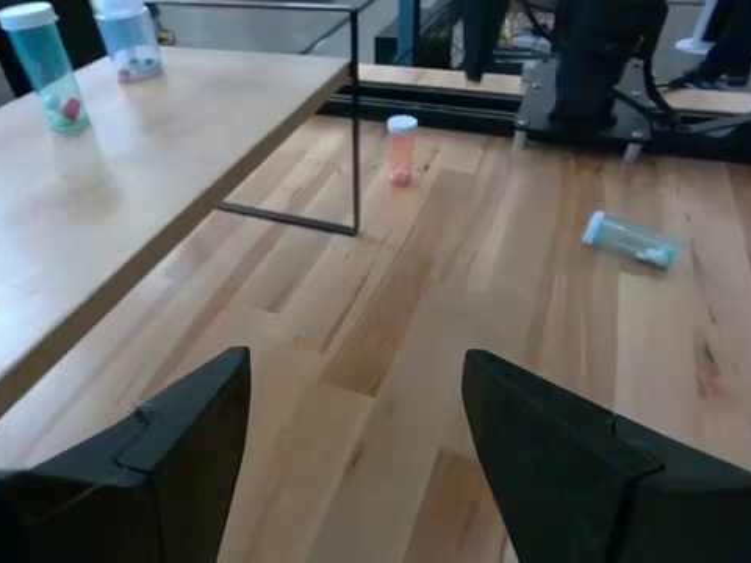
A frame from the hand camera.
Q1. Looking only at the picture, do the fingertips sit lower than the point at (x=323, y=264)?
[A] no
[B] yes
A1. B

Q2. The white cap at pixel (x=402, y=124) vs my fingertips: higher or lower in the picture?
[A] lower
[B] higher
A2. B

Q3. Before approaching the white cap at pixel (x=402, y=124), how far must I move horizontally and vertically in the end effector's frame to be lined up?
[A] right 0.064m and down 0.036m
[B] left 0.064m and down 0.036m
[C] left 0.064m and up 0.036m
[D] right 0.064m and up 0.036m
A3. D

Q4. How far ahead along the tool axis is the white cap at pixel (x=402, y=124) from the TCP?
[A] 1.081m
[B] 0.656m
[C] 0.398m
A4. C

